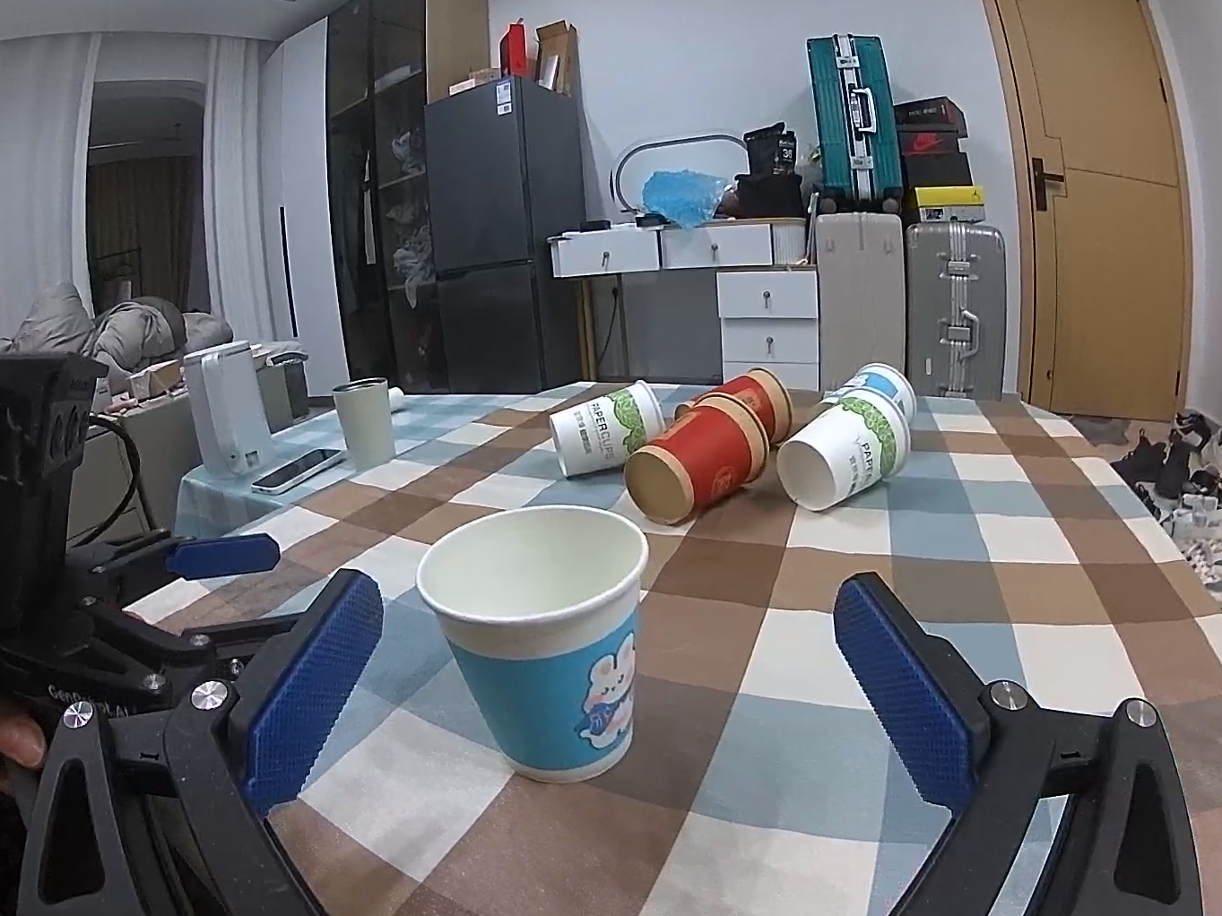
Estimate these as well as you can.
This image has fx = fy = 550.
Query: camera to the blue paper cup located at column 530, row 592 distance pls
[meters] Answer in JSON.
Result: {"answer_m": 0.193}
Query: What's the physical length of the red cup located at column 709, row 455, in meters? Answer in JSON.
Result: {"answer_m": 0.104}
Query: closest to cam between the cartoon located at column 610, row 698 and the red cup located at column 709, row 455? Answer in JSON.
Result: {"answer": "cartoon"}
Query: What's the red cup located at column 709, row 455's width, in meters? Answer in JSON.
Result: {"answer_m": 0.058}
